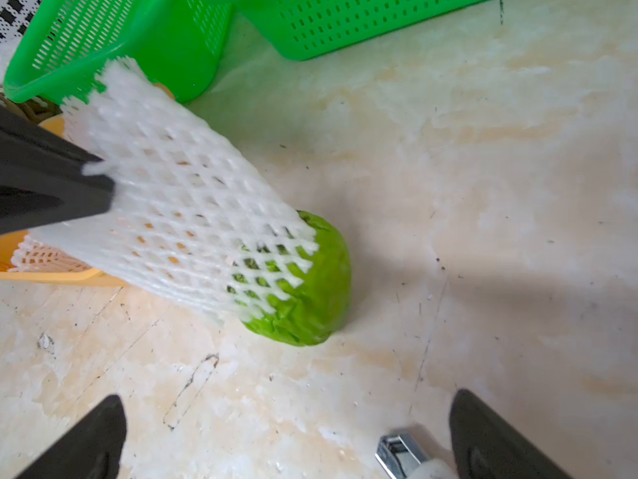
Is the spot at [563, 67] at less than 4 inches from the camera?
No

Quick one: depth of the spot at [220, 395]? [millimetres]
216

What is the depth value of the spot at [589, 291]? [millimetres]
173

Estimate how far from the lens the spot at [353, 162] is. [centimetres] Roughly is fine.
24

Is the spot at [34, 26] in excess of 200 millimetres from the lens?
Yes

